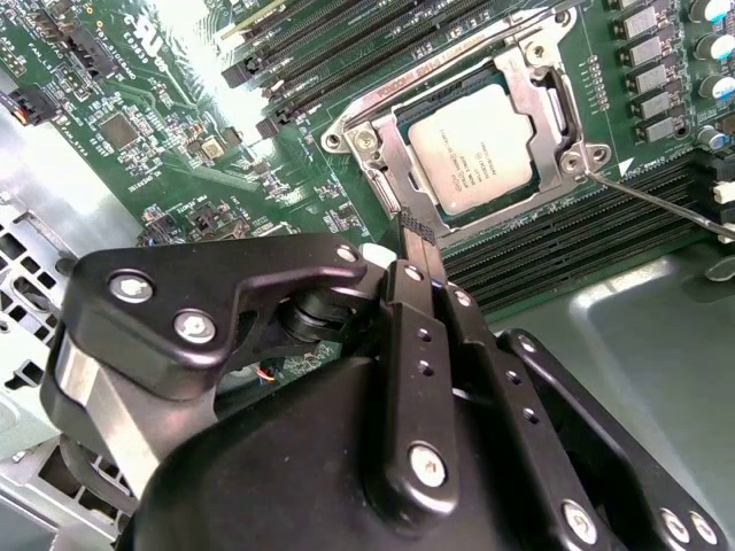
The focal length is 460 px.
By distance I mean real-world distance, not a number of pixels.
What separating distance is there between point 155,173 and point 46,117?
44 millimetres

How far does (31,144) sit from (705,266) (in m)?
0.304

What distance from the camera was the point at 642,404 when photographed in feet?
0.552

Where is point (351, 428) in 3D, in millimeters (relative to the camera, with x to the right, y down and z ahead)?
(-2, 25, 73)

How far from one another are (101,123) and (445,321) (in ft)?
0.519

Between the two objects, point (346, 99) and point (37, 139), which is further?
point (37, 139)

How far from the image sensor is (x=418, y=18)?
15.7cm

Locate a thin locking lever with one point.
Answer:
(662, 203)

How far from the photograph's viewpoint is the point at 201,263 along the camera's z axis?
86 mm

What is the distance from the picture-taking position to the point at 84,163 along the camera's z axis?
19.0 centimetres

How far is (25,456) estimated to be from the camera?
179 millimetres

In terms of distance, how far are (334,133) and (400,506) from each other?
15.0cm

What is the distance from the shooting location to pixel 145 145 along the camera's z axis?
185 mm

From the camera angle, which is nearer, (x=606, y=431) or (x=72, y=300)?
(x=72, y=300)

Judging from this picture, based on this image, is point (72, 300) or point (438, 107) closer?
point (72, 300)

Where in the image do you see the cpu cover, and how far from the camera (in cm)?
(386, 167), 18.6 cm

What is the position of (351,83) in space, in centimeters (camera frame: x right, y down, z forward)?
(-0.5, -7.1, 16.9)

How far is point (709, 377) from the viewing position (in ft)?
0.544

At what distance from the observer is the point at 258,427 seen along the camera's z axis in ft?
0.213
